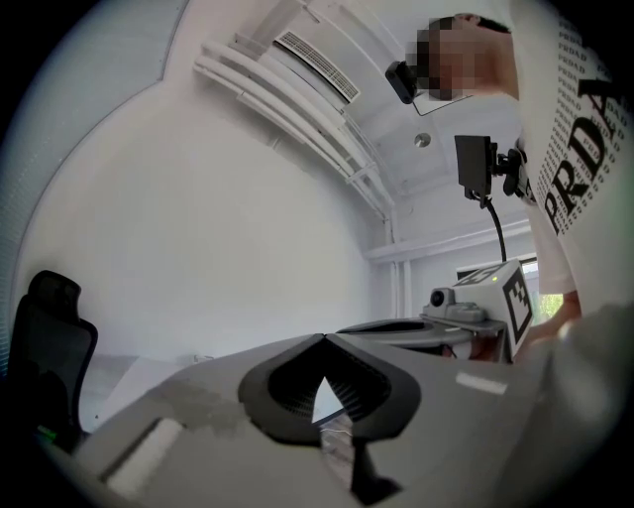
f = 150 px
Of pixel (350, 119) and pixel (234, 332), which one is farther from the camera? Tell me briefly.
Answer: Farther: pixel (350, 119)
Of pixel (374, 215) and pixel (246, 242), which one is farther from the camera? Tell me briefly.
Answer: Farther: pixel (374, 215)
Of pixel (221, 256) and pixel (454, 279), which one is farther from the camera? Tell me briefly.
Answer: Farther: pixel (454, 279)
Could you estimate how far pixel (408, 221) is from the camera? Roughly is fine. Tell me briefly.
Answer: About 2.0 m.
What is the true 3D distance from pixel (350, 119) to pixel (374, 215)? Roughly is fine. Answer in a sentence.
Answer: It comes to 1.5 m.
